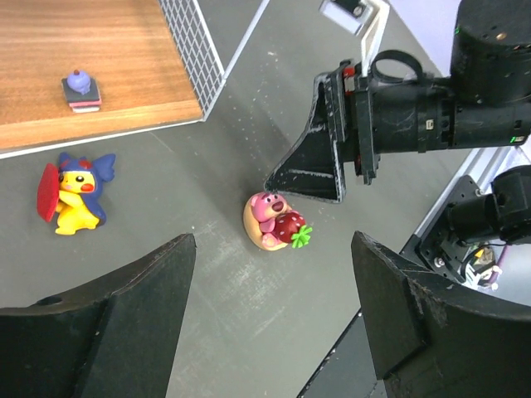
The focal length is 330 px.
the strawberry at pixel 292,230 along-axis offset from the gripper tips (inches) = 4
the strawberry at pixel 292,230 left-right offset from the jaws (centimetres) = right: 2
